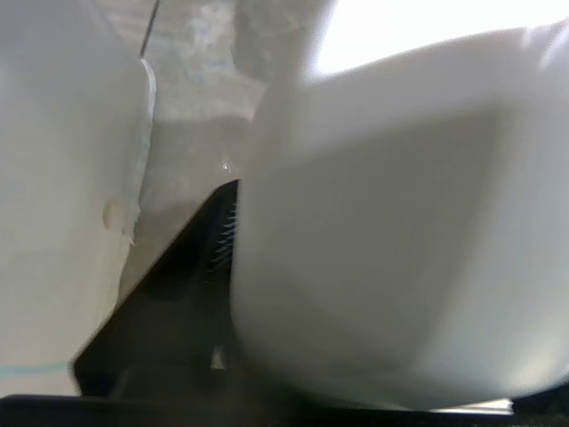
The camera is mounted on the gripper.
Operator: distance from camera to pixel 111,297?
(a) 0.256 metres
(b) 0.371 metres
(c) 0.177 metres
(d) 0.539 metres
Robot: (a)
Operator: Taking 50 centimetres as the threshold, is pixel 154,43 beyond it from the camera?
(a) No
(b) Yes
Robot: (a)
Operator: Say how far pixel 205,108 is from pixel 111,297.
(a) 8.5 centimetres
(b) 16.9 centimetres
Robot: (b)
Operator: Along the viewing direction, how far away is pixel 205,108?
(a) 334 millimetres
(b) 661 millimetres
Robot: (a)
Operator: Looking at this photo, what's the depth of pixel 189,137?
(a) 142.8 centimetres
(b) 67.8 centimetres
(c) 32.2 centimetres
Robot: (c)
